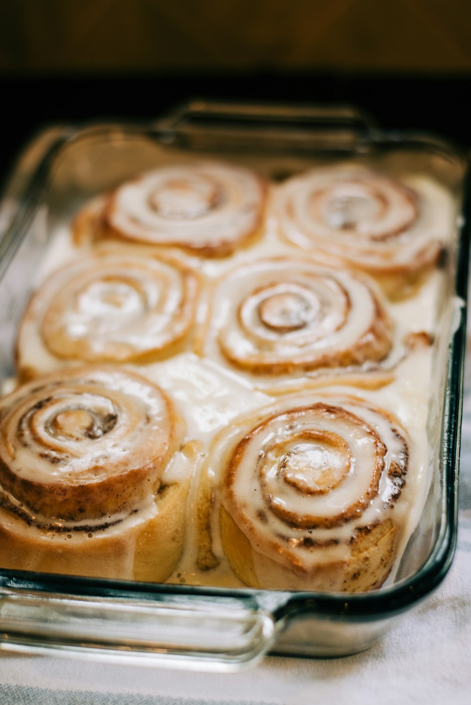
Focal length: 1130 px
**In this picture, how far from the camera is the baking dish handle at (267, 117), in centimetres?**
66.2

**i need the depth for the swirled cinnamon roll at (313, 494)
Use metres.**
0.483

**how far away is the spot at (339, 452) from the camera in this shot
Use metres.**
0.496

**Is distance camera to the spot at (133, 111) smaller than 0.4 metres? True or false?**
false

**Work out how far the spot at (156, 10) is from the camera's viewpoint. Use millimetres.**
719

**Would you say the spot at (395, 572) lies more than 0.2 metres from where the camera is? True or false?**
true

